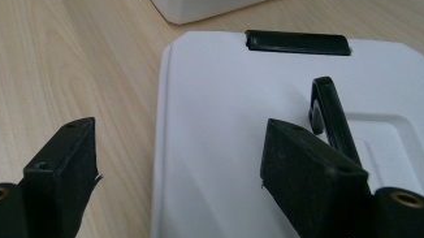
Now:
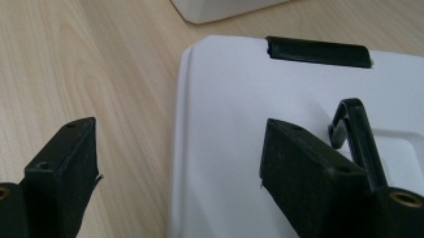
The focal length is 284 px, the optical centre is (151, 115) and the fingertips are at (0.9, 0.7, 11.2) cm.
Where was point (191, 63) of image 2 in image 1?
[172, 58]
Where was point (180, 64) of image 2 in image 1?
[161, 61]
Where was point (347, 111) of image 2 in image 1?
[318, 89]
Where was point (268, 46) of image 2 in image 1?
[247, 39]
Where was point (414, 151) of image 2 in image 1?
[398, 134]
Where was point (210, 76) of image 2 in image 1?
[189, 69]
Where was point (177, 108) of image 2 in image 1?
[159, 103]
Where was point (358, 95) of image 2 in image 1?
[330, 75]
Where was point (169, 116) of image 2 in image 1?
[153, 112]
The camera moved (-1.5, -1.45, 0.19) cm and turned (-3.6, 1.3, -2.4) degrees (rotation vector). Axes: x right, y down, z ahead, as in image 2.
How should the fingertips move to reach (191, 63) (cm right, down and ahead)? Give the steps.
Same point in image 1: (172, 58)
Lens distortion: small
Corrected for the turn = (172, 58) rotated by (3.6, -1.3, 2.4) degrees = (169, 40)
Shift in y = 40 − 63 = -23 px
Pixels from centre = 40 − 115 = -75 px
Depth = (focal length × move down − pixels from centre × move ahead) ÷ shift = (284 × (-1.45) − (-75) × 0.19) ÷ (-23) = (-411.8 − (-14.25)) ÷ (-23) = -397.55 ÷ (-23) = 17.3 cm
Right of the camera = (x − centre x) × depth ÷ focal length = (191 − 151) × 17.3 ÷ 284 = 2.4 cm
Down from the camera = (y − centre y) × depth ÷ focal length = (63 − 115) × 17.3 ÷ 284 = -3.2 cm
Offset = (right, down, depth) − fingertips = (2.4, -3.2, 17.3) − (0.9, 0.7, 11.2) = (1.5, -3.9, 6.1) cm
If I closed now, would that point be between the fingertips? no
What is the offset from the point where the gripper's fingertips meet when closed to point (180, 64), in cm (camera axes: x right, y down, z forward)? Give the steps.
Same point in image 1: (161, 61)
Lens distortion: small
Corrected for the turn = (161, 61) rotated by (3.6, -1.3, 2.4) degrees = (157, 43)
Shift in x = 157 − 180 = -23 px
Pixels from centre = 157 − 151 = 6 px
Depth = (focal length × move right − pixels from centre × move ahead) ÷ shift = (284 × (-1.5) − 6 × 0.19) ÷ (-23) = (-426 − 1.14) ÷ (-23) = -427.14 ÷ (-23) = 18.6 cm
Right of the camera = (x − centre x) × depth ÷ focal length = (180 − 151) × 18.6 ÷ 284 = 1.9 cm
Down from the camera = (y − centre y) × depth ÷ focal length = (64 − 115) × 18.6 ÷ 284 = -3.3 cm
Offset = (right, down, depth) − fingertips = (1.9, -3.3, 18.6) − (0.9, 0.7, 11.2) = (1.0, -4.0, 7.4) cm
If I closed now, would that point be between the fingertips? no
